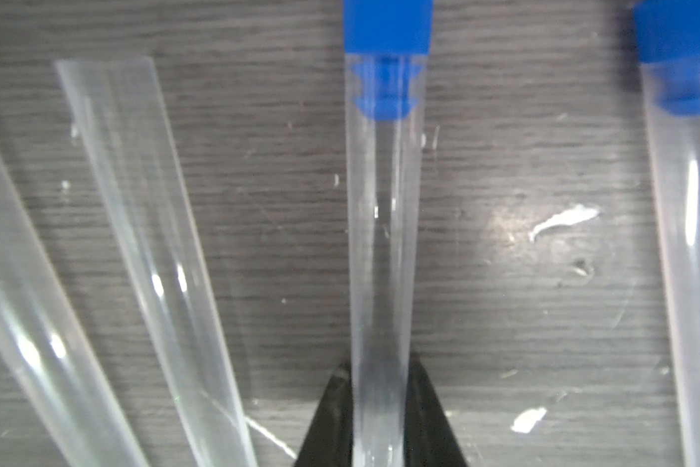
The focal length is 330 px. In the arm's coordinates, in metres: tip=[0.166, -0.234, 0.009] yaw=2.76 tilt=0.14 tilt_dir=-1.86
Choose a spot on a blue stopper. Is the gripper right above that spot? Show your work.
Blue stopper: at (694, 22)
Where the gripper would land: (368, 388)
Offset right in the image ≈ 0.054 m
Offset up in the image ≈ 0.086 m
Image right, in the arm's axes = (cos(yaw), sin(yaw)) = (cos(2.76), sin(2.76)) = (-0.928, 0.372)
Image up, in the arm's axes = (-sin(yaw), cos(yaw)) = (-0.372, -0.928)
Move = offset right × image right + offset up × image up = 0.054 × (-0.928, 0.372) + 0.086 × (-0.372, -0.928) = (-0.082, -0.060) m
Goal = tip + move = (0.166, -0.234) + (-0.082, -0.060) = (0.084, -0.294) m
Length of the move = √((-0.082)² + (-0.060)²) = 0.102 m
Lined up (within 0.02 m)? 0.102 ≥ 0.02, so no
